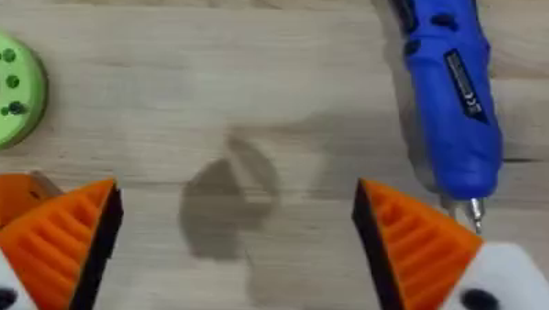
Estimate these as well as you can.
Estimate depth: the surface at (138, 290). Use cm. No need to be exact.
Answer:
37 centimetres
How far do you reckon the surface at (24, 33) is from the surface at (138, 290), in cm? No need to be exact.
Answer:
21 centimetres
Need depth of the surface at (208, 229) from the camera. Use cm. No need to be exact.
Answer:
37 centimetres
